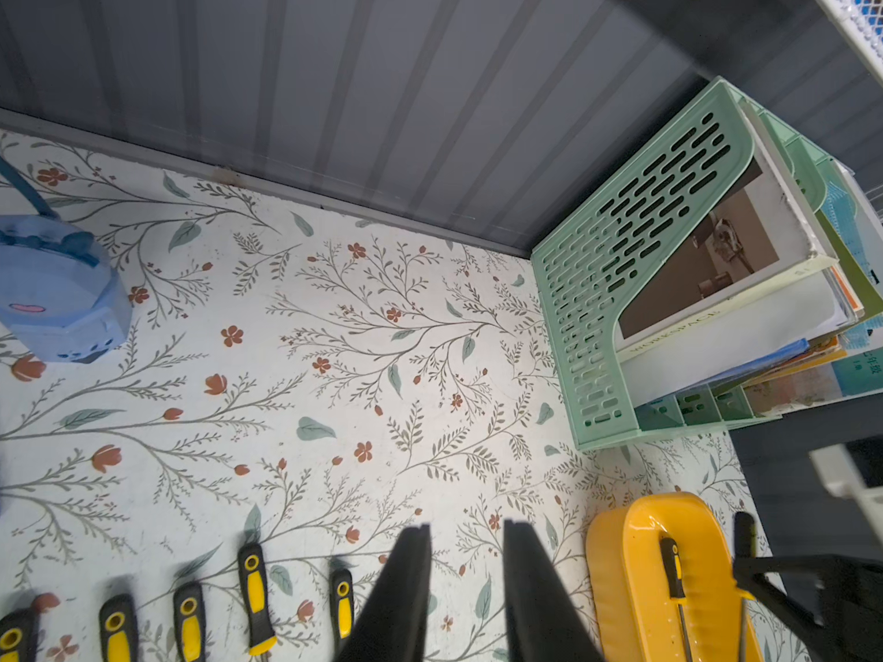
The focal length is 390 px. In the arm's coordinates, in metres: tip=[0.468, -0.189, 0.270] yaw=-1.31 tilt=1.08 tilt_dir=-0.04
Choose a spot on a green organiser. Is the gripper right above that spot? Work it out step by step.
Green organiser: pixel (595, 261)
Going straight down, the gripper lands at: (295, 561)
Gap right in the image ≈ 0.252 m
Gap up in the image ≈ 0.277 m
Image right, in the arm's axes = (cos(yaw), sin(yaw)) = (cos(-1.31), sin(-1.31)) = (0.258, -0.966)
Image up, in the arm's axes = (-sin(yaw), cos(yaw)) = (0.966, 0.258)
Move = gap right × image right + gap up × image up = 0.252 × (0.258, -0.966) + 0.277 × (0.966, 0.258) = (0.333, -0.172) m
Target = tip + move = (0.468, -0.189) + (0.333, -0.172) = (0.801, -0.361) m
Length of the move = √(0.333² + (-0.172)²) = 0.375 m
Lined up (within 0.02 m)? 0.375 ≥ 0.02, so no
